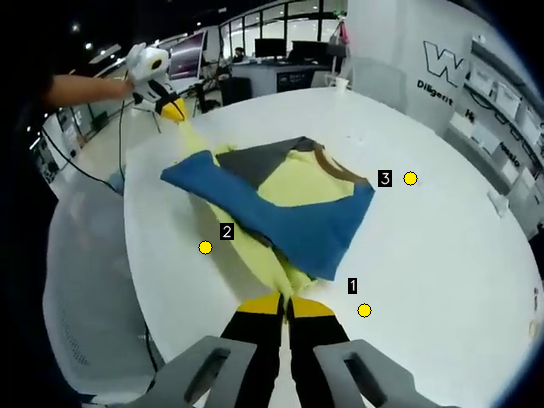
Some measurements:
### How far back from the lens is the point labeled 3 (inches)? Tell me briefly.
The depth is 13.9 in.

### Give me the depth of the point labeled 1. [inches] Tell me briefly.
The point labeled 1 sits about 7.7 in away.

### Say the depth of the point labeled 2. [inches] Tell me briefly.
It's roughly 9.9 in from the lens.

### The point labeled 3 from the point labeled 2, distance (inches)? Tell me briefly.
It's about 18.2 in.

